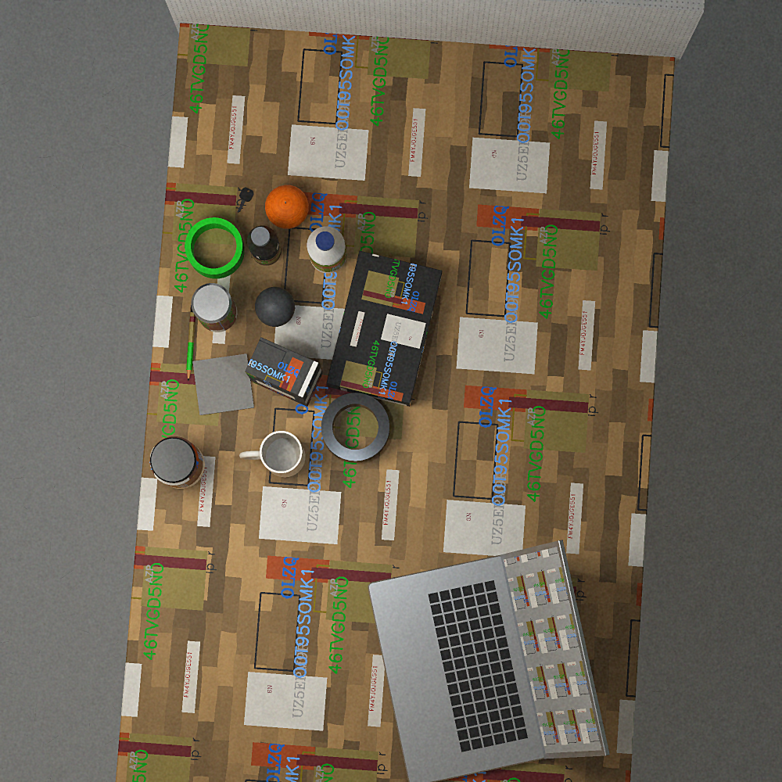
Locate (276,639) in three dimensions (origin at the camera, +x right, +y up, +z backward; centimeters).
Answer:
(-18.9, -41.0, -357.9)

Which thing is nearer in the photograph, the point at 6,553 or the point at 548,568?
the point at 548,568

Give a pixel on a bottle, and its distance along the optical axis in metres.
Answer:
(263, 245), 3.510 metres

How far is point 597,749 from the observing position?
132.97 inches

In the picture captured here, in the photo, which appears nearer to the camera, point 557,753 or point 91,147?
point 557,753

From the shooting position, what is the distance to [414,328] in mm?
3572

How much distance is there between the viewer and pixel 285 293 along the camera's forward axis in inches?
141.04

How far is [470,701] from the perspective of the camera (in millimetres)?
3554

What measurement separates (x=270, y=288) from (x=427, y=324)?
266 mm

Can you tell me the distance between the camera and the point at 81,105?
457.5 cm

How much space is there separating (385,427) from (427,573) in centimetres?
25.2

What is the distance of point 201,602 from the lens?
3.587m

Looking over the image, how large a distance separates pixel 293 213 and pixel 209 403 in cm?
34.5

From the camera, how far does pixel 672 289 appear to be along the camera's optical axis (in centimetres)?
452.5

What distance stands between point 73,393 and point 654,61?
4.922 ft

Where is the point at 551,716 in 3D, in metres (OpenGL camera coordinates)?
(0.259, -0.526, -3.498)

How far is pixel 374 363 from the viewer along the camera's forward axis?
11.702 feet

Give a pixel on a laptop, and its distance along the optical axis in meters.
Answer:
(487, 665), 3.559 meters
